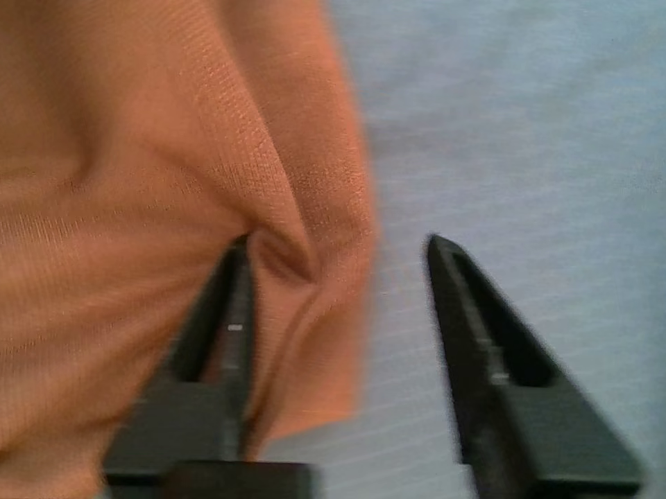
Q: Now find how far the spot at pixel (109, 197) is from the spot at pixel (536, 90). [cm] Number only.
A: 15.2
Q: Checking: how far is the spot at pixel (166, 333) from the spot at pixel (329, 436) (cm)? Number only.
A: 7.0
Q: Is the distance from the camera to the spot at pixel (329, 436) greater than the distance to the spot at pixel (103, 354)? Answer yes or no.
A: yes
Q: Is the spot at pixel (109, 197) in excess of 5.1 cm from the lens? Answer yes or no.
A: yes
